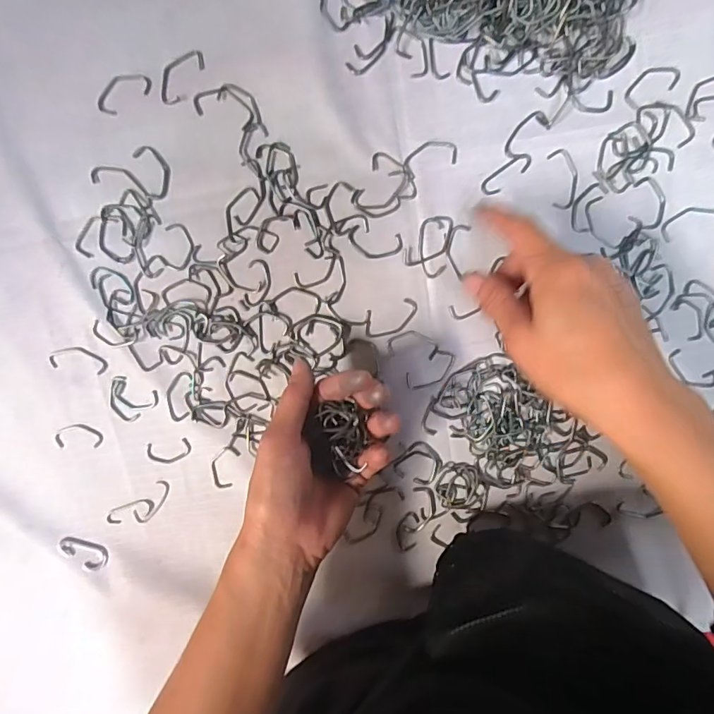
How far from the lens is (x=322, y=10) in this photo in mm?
305

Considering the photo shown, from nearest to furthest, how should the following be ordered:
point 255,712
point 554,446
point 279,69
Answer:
point 255,712, point 279,69, point 554,446

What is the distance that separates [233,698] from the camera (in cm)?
25.5

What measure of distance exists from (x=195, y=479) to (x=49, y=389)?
0.414ft

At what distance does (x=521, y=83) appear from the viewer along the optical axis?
1.033 ft

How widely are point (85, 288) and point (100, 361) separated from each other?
5.3 centimetres

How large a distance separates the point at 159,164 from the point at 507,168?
237 mm

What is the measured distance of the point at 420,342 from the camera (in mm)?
345

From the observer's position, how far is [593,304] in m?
0.223

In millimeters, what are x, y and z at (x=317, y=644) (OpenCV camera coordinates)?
(-31, 228, 377)

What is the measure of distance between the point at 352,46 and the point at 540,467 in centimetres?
32.1

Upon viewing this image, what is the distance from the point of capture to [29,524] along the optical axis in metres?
0.367

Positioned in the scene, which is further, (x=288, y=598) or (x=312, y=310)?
(x=312, y=310)

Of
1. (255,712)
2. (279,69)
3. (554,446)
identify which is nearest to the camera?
(255,712)

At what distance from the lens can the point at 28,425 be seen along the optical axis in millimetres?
356

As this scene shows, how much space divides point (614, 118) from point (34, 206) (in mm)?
397

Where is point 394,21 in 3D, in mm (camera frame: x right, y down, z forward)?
(24, -216, 307)

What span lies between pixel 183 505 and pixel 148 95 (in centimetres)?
29.1

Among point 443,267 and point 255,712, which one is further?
point 443,267

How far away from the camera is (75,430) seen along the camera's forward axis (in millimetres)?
358

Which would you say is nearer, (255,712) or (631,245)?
(255,712)

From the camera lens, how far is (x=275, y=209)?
32.8 centimetres

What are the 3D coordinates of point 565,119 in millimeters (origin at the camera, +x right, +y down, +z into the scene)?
(140, -159, 318)
